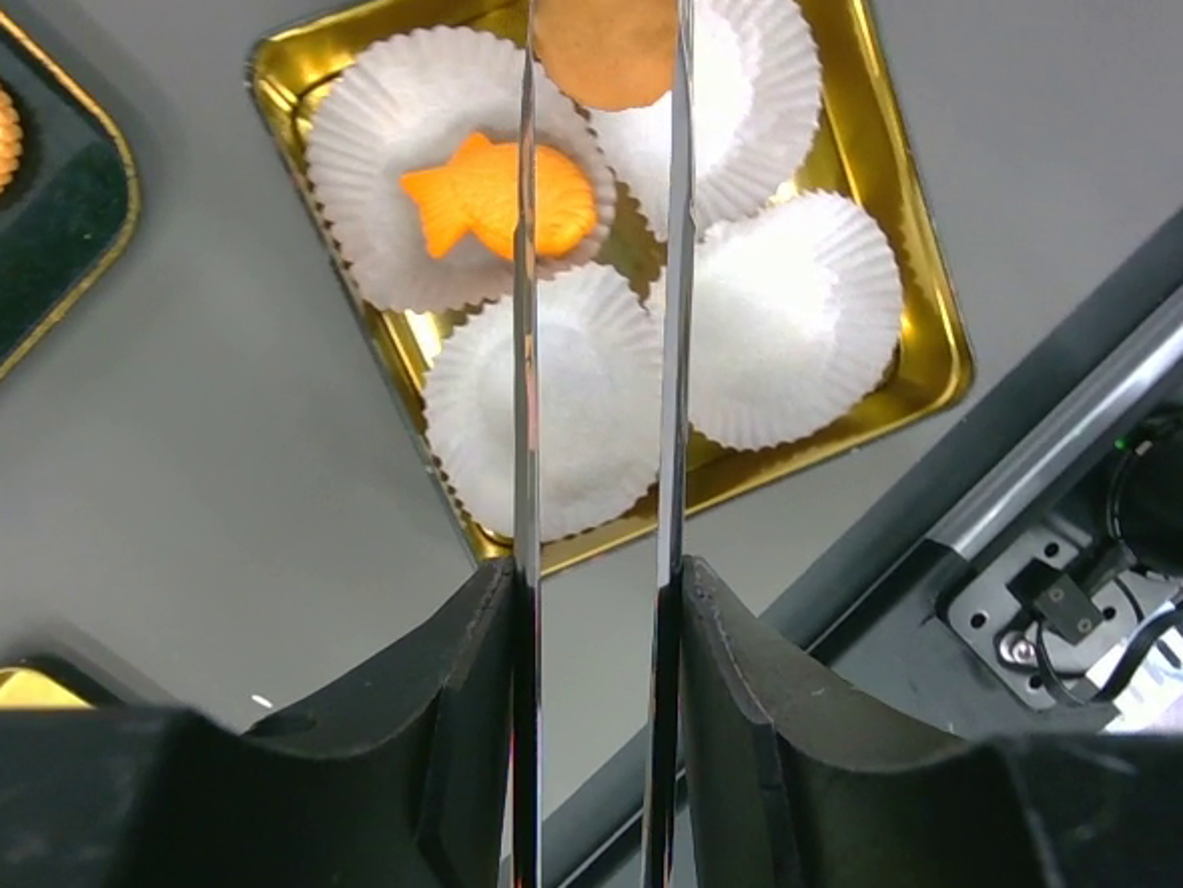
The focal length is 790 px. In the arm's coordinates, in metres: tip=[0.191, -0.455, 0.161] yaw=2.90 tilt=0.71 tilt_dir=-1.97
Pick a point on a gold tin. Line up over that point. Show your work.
Gold tin: at (859, 159)
Where the gripper would land: (551, 468)
Error right in the picture ≈ 0.103 m
Error up in the picture ≈ 0.104 m
Picture right, in the arm's axes = (cos(yaw), sin(yaw)) = (cos(2.90), sin(2.90)) = (-0.971, 0.239)
Picture up, in the arm's axes = (-sin(yaw), cos(yaw)) = (-0.239, -0.971)
Move = error right · picture right + error up · picture up = 0.103 · (-0.971, 0.239) + 0.104 · (-0.239, -0.971) = (-0.125, -0.076) m
Target = tip + move = (0.191, -0.455) + (-0.125, -0.076) = (0.066, -0.531) m
Length of the move = √((-0.125)² + (-0.076)²) = 0.146 m
Lined up before the move (within 0.02 m)? 0.146 ≥ 0.02, so no
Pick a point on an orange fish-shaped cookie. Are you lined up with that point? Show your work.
Orange fish-shaped cookie: at (464, 195)
Where the gripper would land: (551, 468)
Error right in the picture ≈ -0.027 m
Error up in the picture ≈ 0.091 m
Picture right, in the arm's axes = (cos(yaw), sin(yaw)) = (cos(2.90), sin(2.90)) = (-0.971, 0.239)
Picture up, in the arm's axes = (-sin(yaw), cos(yaw)) = (-0.239, -0.971)
Move = error right · picture right + error up · picture up = -0.027 · (-0.971, 0.239) + 0.091 · (-0.239, -0.971) = (0.004, -0.095) m
Target = tip + move = (0.191, -0.455) + (0.004, -0.095) = (0.195, -0.550) m
Length of the move = √(0.004² + (-0.095)²) = 0.095 m
Lined up (within 0.02 m)? 0.095 ≥ 0.02, so no
